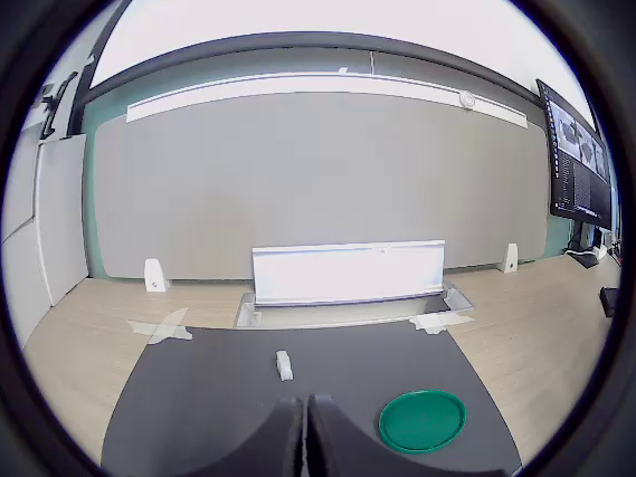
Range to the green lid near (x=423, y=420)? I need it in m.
Maybe 0.216m.

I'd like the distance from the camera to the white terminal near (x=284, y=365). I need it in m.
About 0.296m.

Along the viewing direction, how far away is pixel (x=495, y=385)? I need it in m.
0.238m, roughly.

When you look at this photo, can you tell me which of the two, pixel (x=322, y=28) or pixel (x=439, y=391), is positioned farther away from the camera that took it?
Pixel (x=322, y=28), by depth.

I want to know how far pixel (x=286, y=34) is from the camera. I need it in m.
It's 0.411m away.

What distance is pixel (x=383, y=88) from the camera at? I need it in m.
It's 0.434m away.

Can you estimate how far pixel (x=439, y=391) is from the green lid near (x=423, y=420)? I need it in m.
Around 0.042m, point to point.

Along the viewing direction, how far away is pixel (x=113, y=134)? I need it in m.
Depth: 0.407m.

